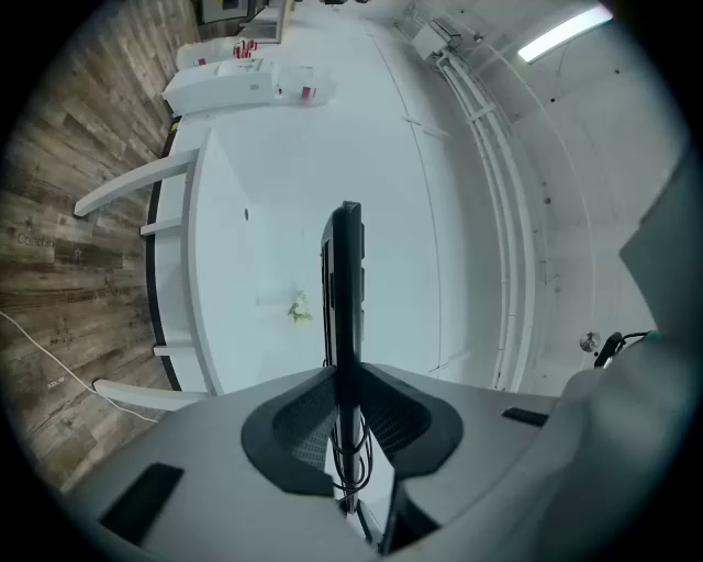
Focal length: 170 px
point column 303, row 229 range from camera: 101 cm
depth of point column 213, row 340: 39 cm
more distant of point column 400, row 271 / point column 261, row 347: Point column 400, row 271
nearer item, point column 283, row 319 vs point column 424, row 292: Point column 283, row 319
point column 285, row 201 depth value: 97 cm
